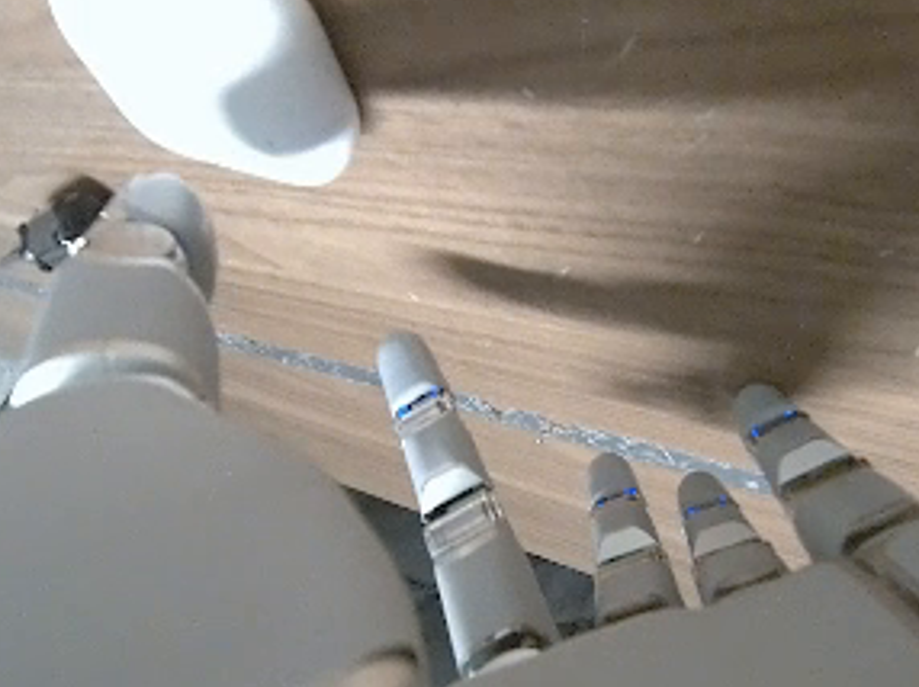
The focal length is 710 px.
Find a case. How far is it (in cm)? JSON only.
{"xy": [200, 52], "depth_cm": 14.4}
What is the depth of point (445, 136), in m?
0.15
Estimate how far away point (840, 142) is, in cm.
11.5
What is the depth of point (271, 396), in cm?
45.1
